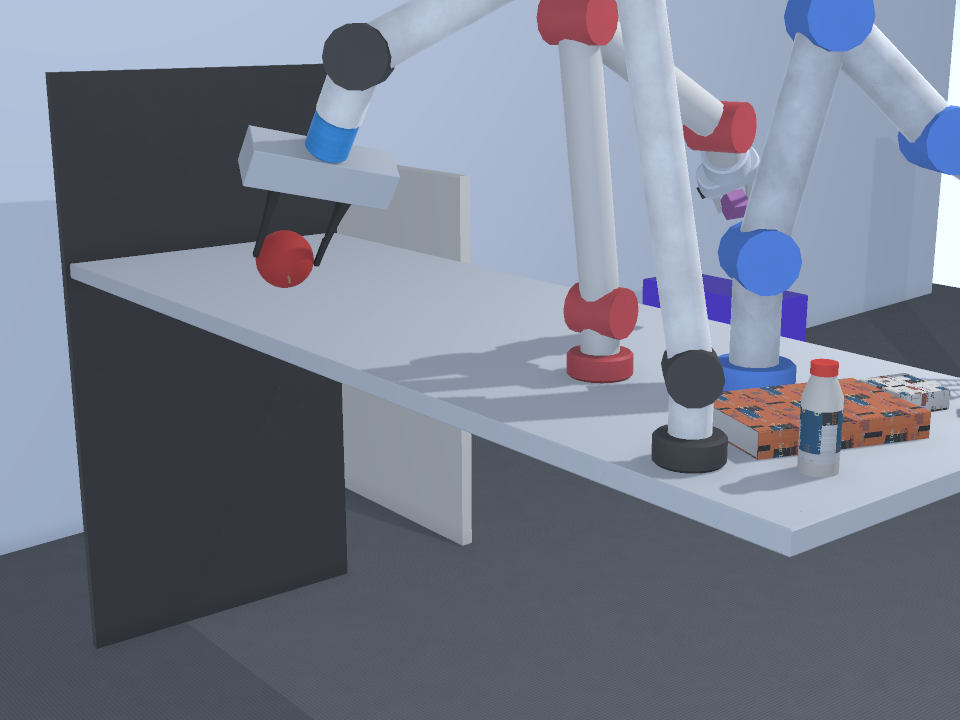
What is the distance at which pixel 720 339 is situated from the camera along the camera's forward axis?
207.4cm

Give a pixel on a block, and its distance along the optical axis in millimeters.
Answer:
[734, 204], 2067 millimeters

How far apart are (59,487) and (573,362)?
2102 mm

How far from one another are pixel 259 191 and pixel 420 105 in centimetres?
127.2

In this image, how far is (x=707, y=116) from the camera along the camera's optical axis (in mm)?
1829

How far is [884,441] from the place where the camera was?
1.572 m

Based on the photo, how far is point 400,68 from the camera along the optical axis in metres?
4.036

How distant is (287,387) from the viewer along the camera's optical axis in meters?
3.098

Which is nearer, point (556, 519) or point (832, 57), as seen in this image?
point (832, 57)

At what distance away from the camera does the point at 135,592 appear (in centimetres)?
295.7

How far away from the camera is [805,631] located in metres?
2.997

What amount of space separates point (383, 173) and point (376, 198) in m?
0.032

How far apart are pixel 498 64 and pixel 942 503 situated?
192.1 centimetres

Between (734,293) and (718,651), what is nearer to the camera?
(734,293)

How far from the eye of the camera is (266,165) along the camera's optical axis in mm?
1359

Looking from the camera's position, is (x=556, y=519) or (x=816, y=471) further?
(x=556, y=519)

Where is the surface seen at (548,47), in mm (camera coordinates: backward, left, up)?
(-4449, -228, 1041)

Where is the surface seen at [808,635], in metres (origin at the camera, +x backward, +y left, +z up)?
(-2.978, -0.733, -0.614)
